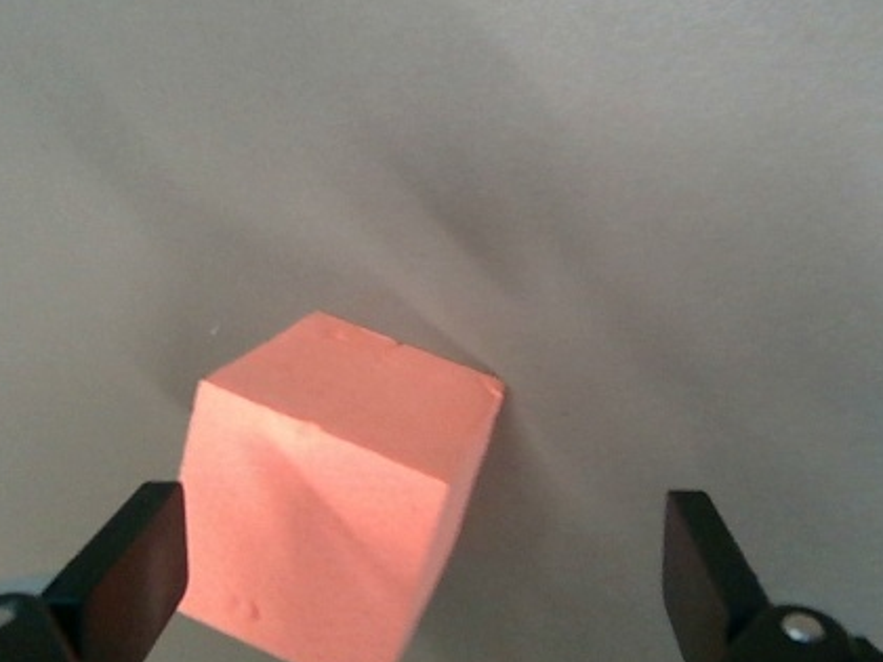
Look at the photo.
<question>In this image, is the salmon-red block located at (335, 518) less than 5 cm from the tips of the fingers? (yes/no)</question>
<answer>yes</answer>
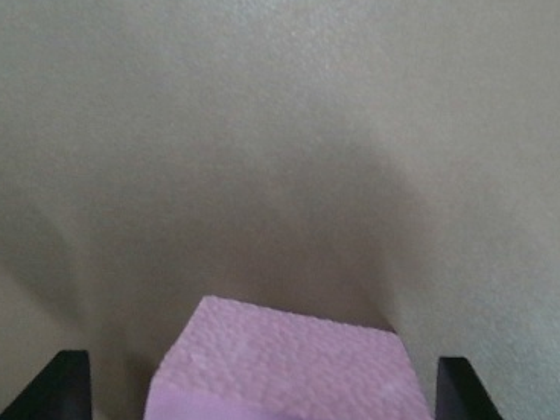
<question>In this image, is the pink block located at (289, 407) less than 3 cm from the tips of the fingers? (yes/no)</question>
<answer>no</answer>
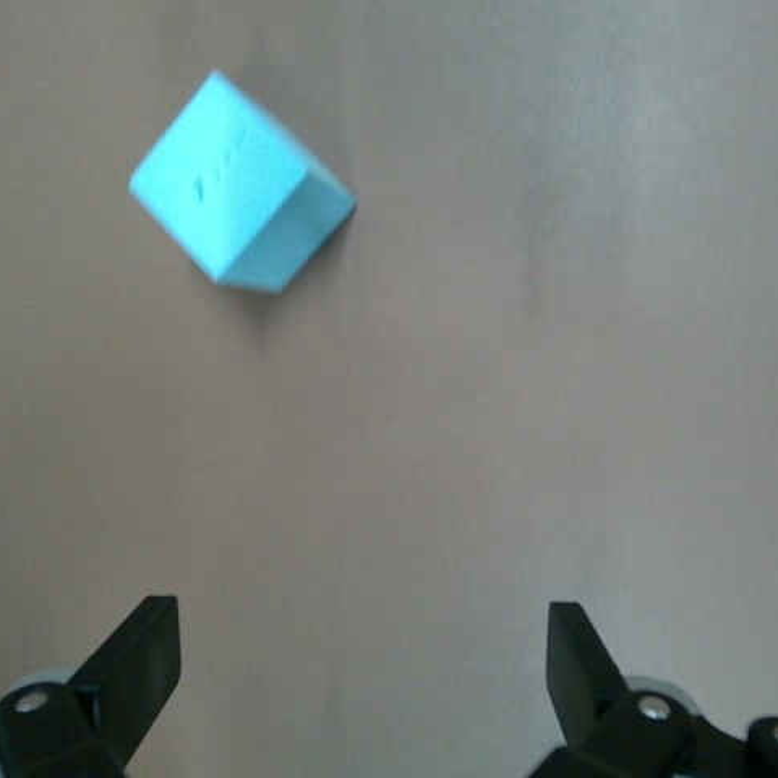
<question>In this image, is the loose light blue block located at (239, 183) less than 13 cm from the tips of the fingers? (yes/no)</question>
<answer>no</answer>
